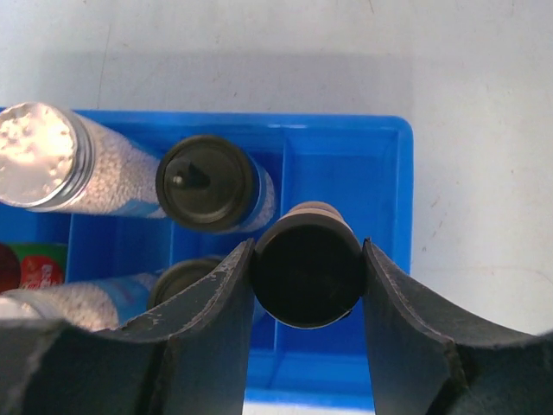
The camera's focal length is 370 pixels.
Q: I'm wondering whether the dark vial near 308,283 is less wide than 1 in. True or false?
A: false
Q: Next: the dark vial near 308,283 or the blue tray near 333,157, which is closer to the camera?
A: the dark vial
